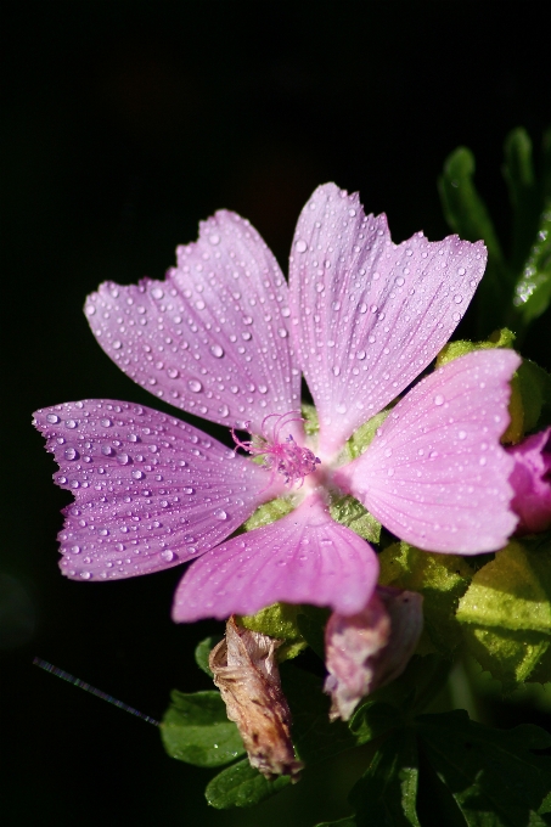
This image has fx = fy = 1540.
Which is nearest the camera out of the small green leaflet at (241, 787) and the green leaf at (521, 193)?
The small green leaflet.
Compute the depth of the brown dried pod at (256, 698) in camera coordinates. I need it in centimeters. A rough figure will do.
16 cm.
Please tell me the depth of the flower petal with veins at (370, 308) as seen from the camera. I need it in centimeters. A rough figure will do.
17 cm.
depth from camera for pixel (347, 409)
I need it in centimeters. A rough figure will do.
18 cm.
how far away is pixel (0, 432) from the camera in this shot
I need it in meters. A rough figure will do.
0.23 m.
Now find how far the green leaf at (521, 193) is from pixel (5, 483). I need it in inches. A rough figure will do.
3 in.
